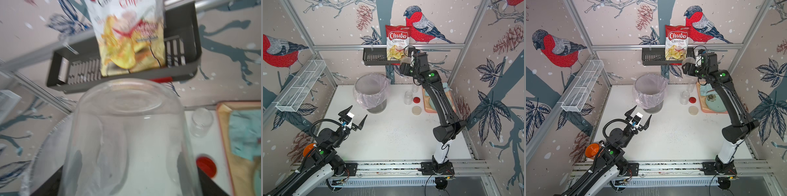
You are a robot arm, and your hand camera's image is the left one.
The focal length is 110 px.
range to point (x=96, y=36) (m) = 0.27
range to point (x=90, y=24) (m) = 0.34
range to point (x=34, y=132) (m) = 0.64
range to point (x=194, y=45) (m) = 0.22
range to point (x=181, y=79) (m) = 0.23
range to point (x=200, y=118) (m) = 0.37
